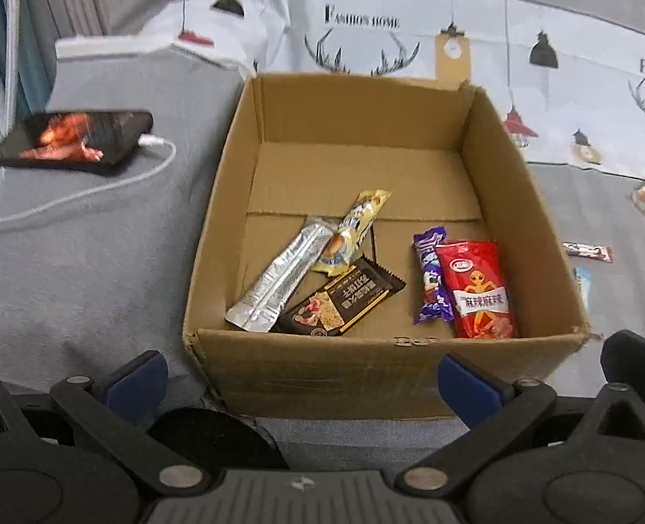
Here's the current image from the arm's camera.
### Not the pixel distance, the real one: how far is the yellow bar at 356,230 from the dark brown bar at 342,298?
A) 1.8 centimeters
B) 8.0 centimeters
C) 3.8 centimeters
B

### Can you tell how far the dark brown bar at 342,298 is from the camera?
A) 60.7 centimeters
B) 36.6 centimeters
B

### The open cardboard box at 227,194: less than 30 centimeters from camera?
A) Yes
B) No
B

### The lit phone at 73,141 nearer to the lens than the yellow bar at 356,230?
A) No
B) Yes
B

### So how far away from us is the silver sachet at 283,281 in this picture?
A) 146.9 centimeters
B) 74.4 centimeters
C) 37.7 centimeters
C

### Do you think pixel 141,71 or pixel 437,106 is closer to the camera?
A) pixel 141,71
B) pixel 437,106
A

### What is the depth value of the red packet at 482,289?
A) 18.1 centimeters
B) 36.7 centimeters
C) 150.5 centimeters
D) 74.3 centimeters
B

